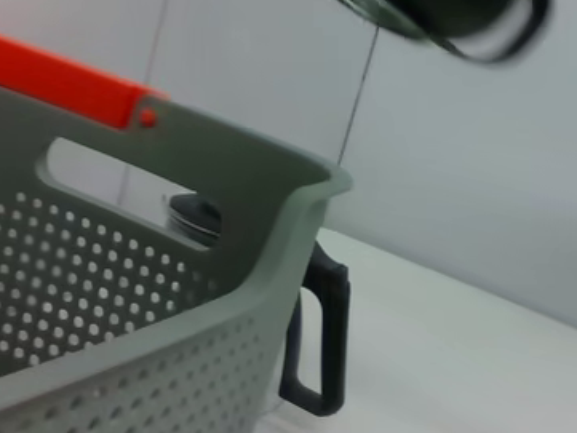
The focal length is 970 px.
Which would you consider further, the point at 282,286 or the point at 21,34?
the point at 21,34

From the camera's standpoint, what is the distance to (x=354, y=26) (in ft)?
3.174

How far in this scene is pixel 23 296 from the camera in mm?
516

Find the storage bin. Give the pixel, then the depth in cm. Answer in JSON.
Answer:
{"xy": [58, 304], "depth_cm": 50.8}

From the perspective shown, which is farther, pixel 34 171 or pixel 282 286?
pixel 34 171

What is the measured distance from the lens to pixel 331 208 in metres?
1.082

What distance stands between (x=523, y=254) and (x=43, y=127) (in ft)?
2.010

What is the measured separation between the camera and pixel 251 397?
0.405m

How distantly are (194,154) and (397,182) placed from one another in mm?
598

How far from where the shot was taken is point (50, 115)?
49.8cm

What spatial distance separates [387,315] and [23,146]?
0.431 meters

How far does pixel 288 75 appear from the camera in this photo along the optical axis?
2.908ft

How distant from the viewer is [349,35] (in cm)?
96.8

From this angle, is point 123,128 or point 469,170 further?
point 469,170

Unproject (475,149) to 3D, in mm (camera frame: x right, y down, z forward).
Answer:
(192, -69, 994)

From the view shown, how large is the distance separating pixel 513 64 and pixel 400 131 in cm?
13.9

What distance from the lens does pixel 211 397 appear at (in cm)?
36.1

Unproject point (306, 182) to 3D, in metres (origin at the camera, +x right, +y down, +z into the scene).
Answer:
(0.008, -0.015, 0.429)
